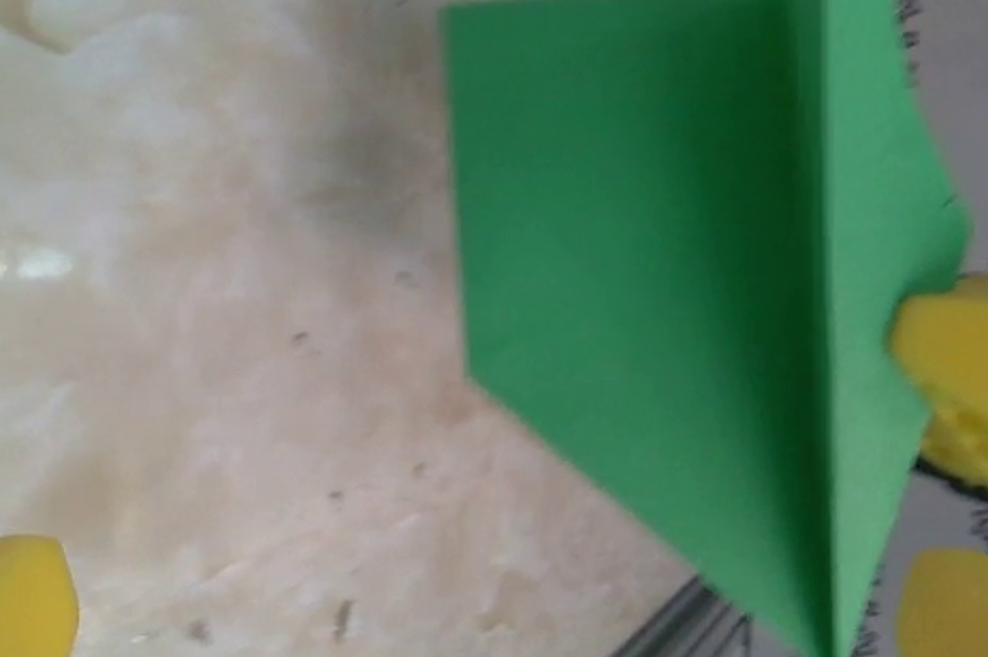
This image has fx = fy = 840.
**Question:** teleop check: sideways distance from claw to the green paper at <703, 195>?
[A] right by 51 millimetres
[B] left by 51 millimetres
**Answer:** [A]

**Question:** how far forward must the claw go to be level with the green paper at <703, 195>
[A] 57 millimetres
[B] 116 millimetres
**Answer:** [B]

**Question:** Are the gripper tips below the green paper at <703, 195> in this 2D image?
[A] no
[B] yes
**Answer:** [B]

